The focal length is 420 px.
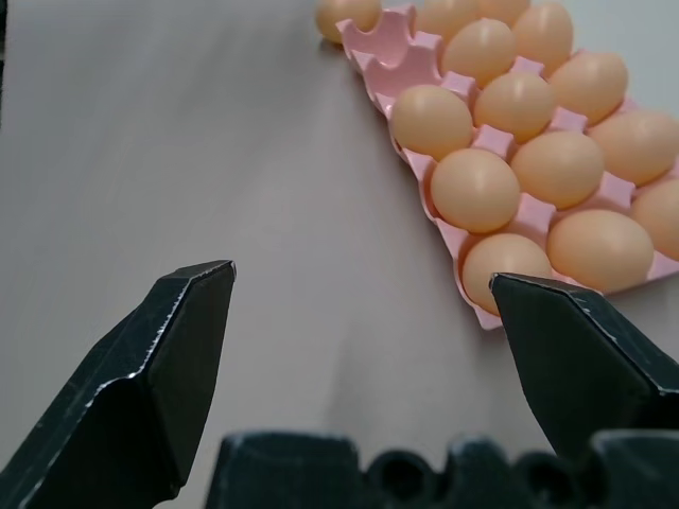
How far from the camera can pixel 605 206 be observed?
0.200 meters

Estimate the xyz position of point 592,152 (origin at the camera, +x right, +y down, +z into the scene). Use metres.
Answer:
(0.125, -0.048, 0.198)

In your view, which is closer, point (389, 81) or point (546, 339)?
point (546, 339)

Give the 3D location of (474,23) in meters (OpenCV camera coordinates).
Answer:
(0.084, -0.134, 0.244)

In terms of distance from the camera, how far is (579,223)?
0.621 ft

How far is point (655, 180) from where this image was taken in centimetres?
20.7

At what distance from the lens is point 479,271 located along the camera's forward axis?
184 mm

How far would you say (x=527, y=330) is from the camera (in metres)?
0.087

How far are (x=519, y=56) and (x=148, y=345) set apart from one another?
266 millimetres

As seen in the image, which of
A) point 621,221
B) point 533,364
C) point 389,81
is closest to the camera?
point 533,364

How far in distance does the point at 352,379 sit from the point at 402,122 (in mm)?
138

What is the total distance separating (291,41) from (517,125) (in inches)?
7.58

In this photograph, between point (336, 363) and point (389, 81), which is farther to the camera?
point (389, 81)

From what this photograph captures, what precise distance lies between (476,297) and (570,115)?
0.386 ft

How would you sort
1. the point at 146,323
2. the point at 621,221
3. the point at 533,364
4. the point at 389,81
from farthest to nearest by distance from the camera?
the point at 389,81 > the point at 621,221 > the point at 533,364 > the point at 146,323

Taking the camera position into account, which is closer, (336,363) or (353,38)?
(336,363)

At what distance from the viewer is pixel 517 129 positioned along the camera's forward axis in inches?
8.69

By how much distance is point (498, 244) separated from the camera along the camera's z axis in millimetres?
188

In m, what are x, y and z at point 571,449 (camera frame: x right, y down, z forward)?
(0.042, 0.034, 0.072)

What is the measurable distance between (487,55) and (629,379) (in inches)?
8.87

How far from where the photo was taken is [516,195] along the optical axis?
7.79 inches

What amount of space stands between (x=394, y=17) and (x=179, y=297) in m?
0.282

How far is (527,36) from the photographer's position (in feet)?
0.808
